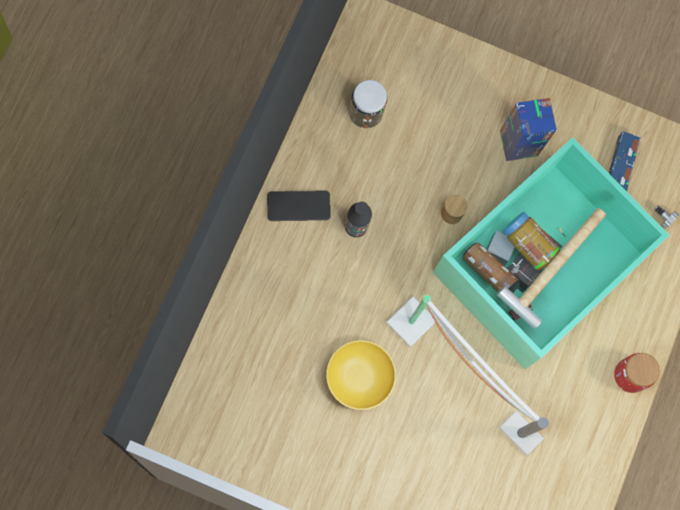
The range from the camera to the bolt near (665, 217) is three hundred centimetres.
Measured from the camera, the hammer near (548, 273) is two hundred eighty-two centimetres away.
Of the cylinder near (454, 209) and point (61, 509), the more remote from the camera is point (61, 509).
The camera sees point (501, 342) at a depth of two hundred ninety-two centimetres.
